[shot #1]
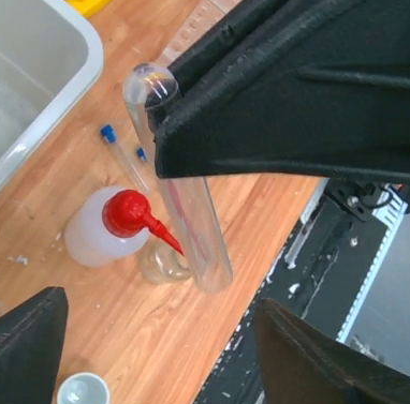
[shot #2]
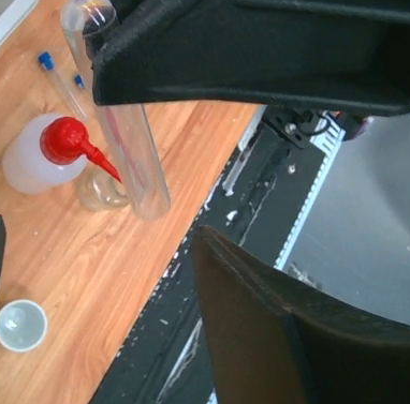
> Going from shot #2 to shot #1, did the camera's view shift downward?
no
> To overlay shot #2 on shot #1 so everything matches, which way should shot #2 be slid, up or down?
down
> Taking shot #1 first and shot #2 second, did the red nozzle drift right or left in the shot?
left
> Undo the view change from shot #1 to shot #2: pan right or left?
left
